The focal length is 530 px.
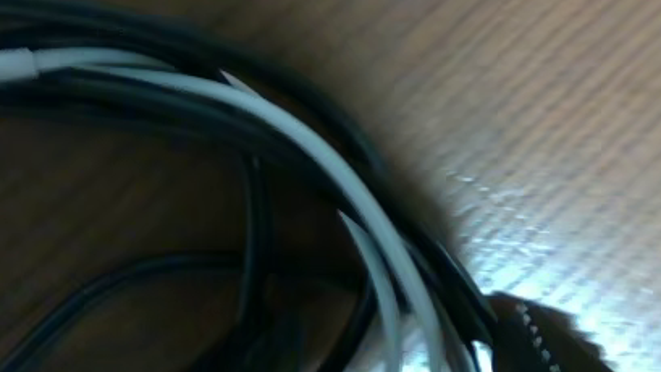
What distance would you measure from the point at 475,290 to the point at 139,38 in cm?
7.8

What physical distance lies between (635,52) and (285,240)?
84 millimetres

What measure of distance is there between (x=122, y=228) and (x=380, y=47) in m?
0.059

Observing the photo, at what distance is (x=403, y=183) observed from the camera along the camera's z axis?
105 millimetres

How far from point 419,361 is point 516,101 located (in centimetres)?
5.7

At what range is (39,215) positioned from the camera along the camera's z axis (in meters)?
0.101

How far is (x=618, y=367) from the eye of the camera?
116 millimetres

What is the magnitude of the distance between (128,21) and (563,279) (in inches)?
3.93

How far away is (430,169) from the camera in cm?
10.5

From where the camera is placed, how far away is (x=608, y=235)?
11.0cm

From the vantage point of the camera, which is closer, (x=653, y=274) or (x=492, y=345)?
(x=492, y=345)

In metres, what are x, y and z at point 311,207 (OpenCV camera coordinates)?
(-0.003, 0.004, 0.103)

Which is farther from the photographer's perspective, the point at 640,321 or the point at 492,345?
the point at 640,321

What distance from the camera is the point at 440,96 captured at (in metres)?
0.103

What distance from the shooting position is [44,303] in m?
0.104

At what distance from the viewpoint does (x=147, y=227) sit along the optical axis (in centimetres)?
10.3

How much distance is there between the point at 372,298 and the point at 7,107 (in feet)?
0.239

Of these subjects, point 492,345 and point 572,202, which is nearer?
point 492,345

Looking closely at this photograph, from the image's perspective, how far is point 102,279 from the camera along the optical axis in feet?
0.341

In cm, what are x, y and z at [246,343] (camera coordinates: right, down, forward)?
(-1.1, 2.2, 7.7)

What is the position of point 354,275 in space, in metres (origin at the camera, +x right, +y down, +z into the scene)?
(0.005, 0.018, 0.105)
